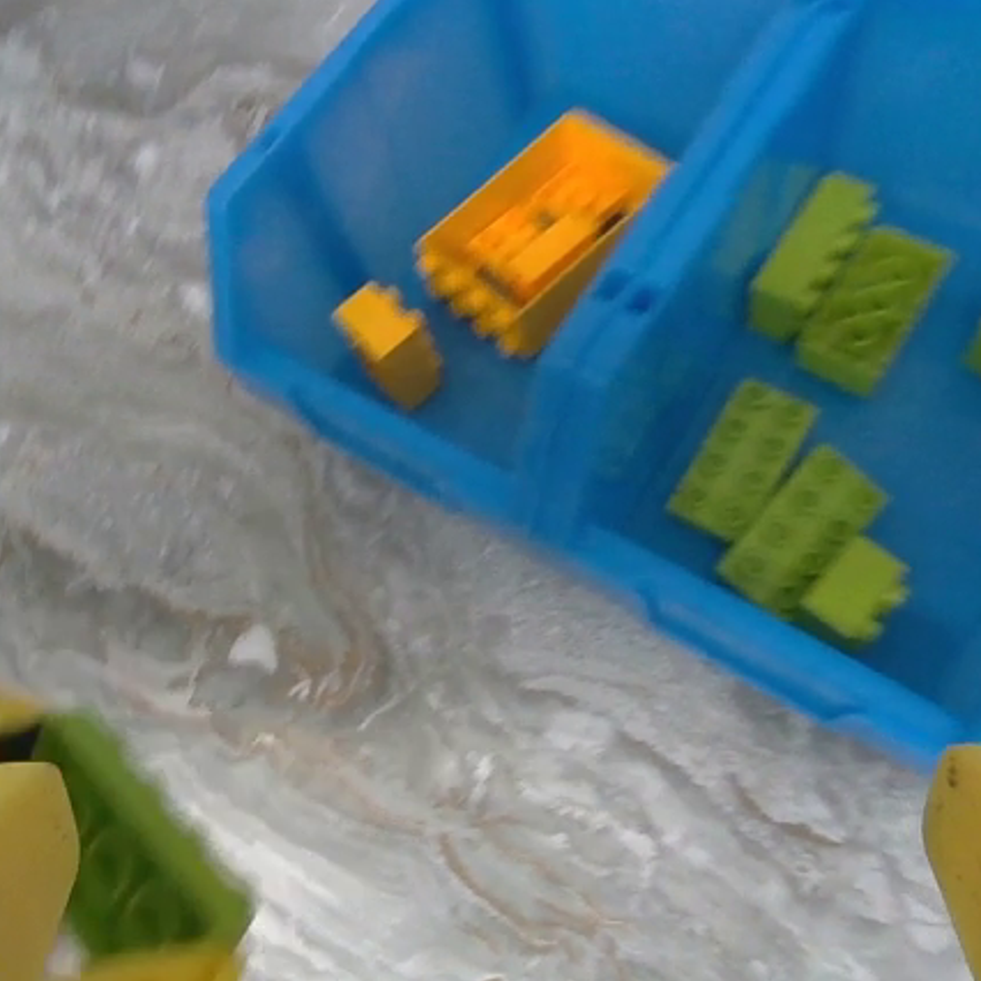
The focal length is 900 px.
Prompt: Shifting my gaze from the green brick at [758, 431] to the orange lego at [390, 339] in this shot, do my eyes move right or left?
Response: left

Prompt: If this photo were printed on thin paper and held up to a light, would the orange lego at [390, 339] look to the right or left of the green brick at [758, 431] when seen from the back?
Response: right

